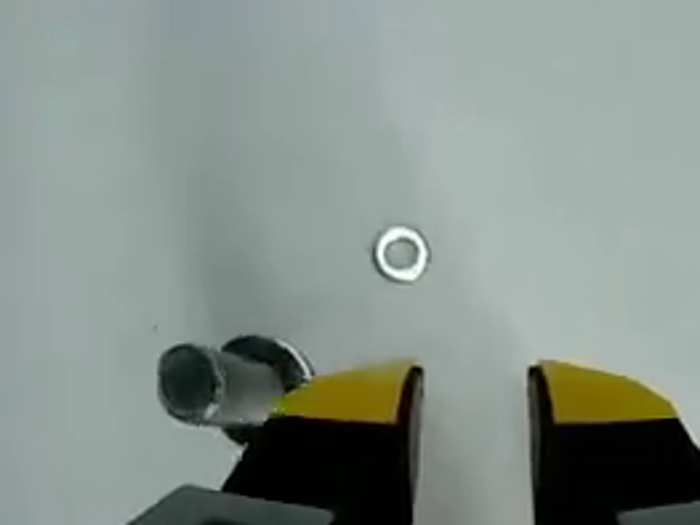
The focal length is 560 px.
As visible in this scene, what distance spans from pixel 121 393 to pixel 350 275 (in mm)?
100

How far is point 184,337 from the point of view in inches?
7.92

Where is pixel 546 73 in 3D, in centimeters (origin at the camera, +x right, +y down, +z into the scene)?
(7.8, -7.4, 20.5)

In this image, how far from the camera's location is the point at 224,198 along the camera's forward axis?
0.701 feet

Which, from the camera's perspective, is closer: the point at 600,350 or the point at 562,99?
the point at 600,350

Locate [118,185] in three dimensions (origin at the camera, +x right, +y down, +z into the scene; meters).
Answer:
(-0.099, -0.027, 0.224)

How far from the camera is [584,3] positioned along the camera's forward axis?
0.211 m

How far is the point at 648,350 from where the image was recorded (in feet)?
0.561

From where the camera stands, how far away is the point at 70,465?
7.67 inches

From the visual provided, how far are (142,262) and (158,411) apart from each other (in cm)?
5.7

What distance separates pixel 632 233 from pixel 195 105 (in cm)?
18.2

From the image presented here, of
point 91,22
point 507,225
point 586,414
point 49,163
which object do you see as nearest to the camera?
point 586,414

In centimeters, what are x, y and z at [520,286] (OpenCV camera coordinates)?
(5.7, 0.9, 18.6)

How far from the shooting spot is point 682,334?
17.0cm

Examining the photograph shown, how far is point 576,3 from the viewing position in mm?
211

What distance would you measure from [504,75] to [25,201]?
221mm

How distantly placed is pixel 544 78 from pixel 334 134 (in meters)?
0.087

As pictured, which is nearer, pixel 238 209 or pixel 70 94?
pixel 238 209

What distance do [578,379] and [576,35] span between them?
6.45 inches

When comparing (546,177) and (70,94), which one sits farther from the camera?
(70,94)

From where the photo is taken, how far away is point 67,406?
20.1 cm

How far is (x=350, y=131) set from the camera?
213 millimetres

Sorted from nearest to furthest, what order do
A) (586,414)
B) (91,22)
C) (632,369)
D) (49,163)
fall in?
(586,414)
(632,369)
(49,163)
(91,22)
